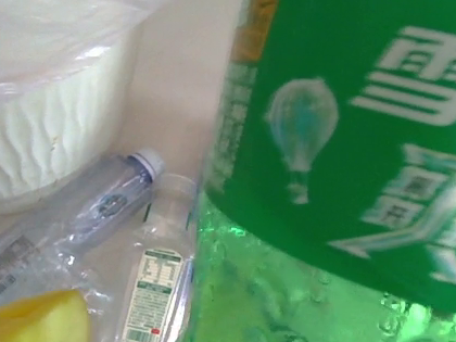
1. If the gripper moves left in the camera's view, relative to the bottle at x=148, y=325 is it heading toward it or away from it?
toward it
2. To keep the bottle at x=148, y=325 in view, which half of the photo should you cover, the left or right?
right
